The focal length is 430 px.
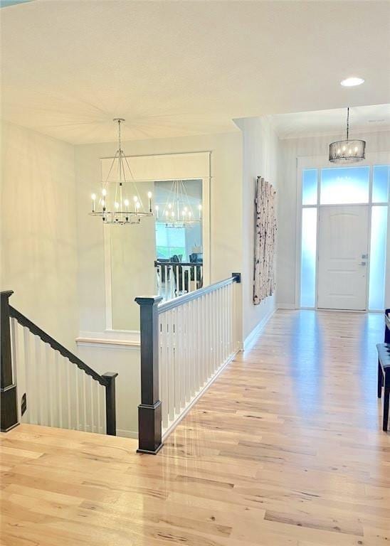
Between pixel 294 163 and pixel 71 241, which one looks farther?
pixel 294 163

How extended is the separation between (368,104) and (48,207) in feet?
11.7

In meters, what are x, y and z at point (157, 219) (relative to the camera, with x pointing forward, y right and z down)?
(8.15, -0.72, -1.03)

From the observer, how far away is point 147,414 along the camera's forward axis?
8.86 ft

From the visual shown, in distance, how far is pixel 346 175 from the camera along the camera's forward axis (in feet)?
25.8

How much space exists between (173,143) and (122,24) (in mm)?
2795

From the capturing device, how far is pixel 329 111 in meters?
6.46

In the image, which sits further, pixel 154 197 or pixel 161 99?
pixel 154 197

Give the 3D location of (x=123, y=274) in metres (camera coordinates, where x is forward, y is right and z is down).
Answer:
(6.39, -1.08, 0.02)

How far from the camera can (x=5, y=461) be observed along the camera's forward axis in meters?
2.62

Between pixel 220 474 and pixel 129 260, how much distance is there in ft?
14.7

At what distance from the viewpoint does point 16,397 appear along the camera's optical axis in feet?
10.3

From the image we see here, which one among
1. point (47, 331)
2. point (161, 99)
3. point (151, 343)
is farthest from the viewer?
point (47, 331)

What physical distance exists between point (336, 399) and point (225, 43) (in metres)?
2.86

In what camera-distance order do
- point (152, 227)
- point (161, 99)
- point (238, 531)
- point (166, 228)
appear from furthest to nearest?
point (166, 228) → point (152, 227) → point (161, 99) → point (238, 531)

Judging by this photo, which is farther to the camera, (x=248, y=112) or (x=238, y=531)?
(x=248, y=112)

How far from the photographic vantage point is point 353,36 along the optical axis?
2.47 m

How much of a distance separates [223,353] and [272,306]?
3453 millimetres

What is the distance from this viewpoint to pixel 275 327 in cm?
665

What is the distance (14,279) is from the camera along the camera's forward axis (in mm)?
4473

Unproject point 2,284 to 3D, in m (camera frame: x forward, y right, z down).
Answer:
(4.31, -1.95, 0.11)

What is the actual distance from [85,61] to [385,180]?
637 cm

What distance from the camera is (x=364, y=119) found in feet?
23.1
